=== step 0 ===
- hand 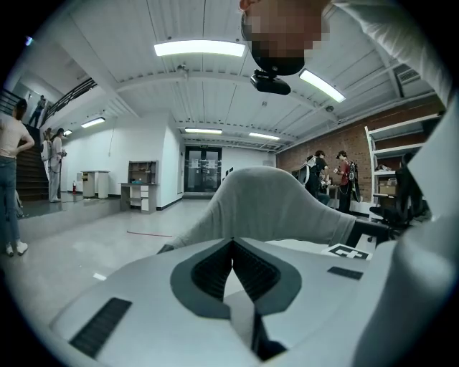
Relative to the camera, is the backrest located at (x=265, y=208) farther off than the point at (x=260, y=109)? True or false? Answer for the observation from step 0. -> false
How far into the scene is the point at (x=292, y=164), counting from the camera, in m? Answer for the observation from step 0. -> 4.47 m
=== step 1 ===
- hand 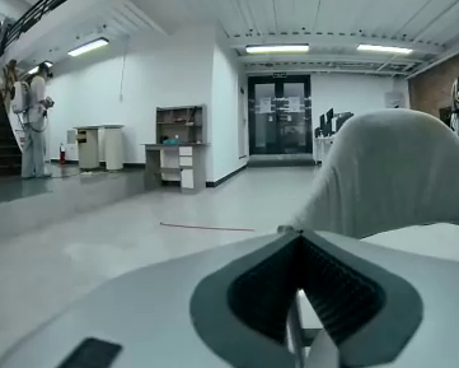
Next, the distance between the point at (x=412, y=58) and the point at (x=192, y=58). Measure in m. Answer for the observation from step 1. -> 4.81 m
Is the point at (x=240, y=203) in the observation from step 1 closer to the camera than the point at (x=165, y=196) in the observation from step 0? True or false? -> true
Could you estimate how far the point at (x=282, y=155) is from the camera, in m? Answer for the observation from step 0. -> 5.11 m
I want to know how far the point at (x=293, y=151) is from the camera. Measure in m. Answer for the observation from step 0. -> 4.36 m
